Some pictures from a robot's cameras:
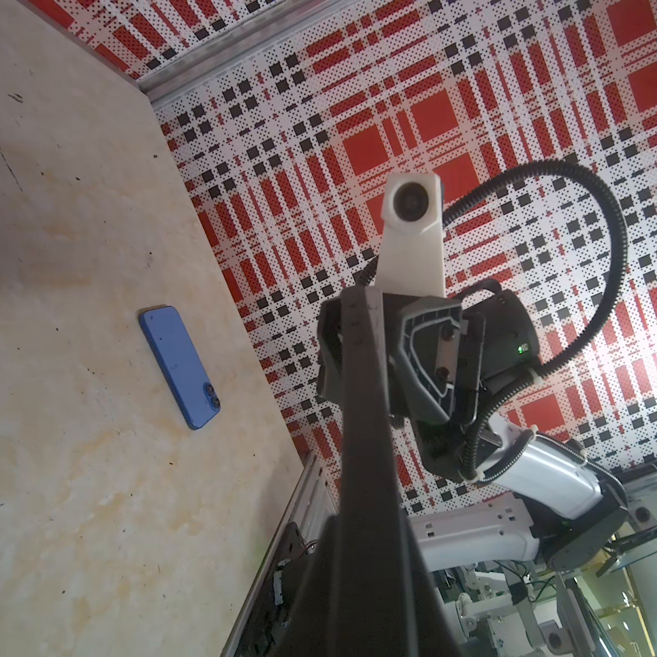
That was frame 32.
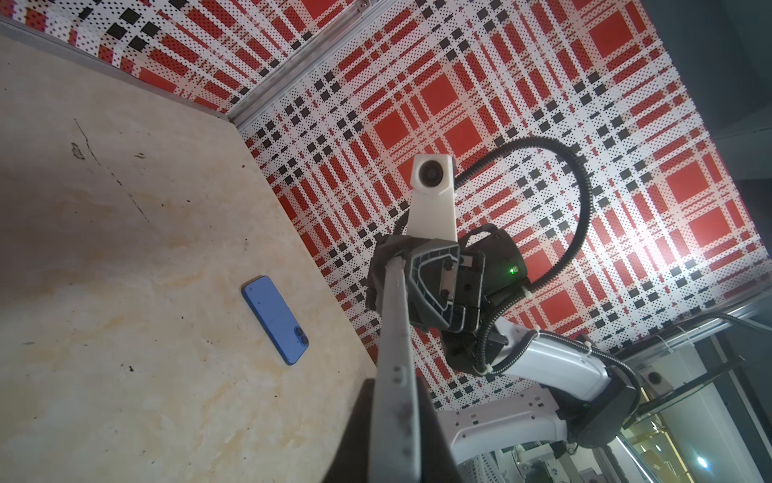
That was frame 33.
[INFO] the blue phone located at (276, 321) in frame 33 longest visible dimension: 15.0 cm
